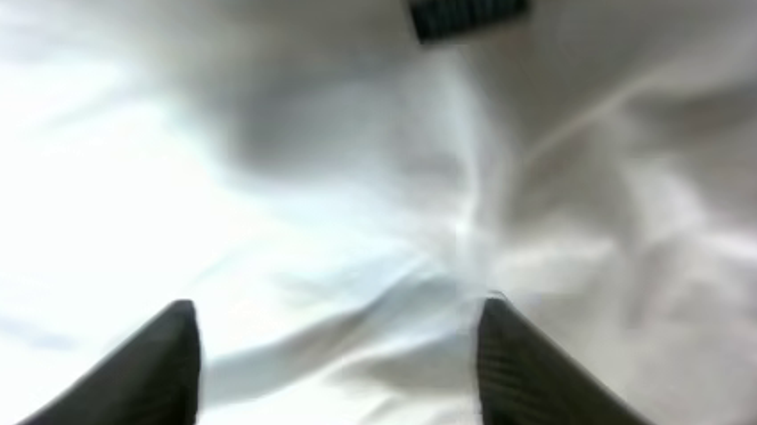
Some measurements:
The gap between the jaw tips and the white fabric at (x=118, y=109) is about 7.0 cm.
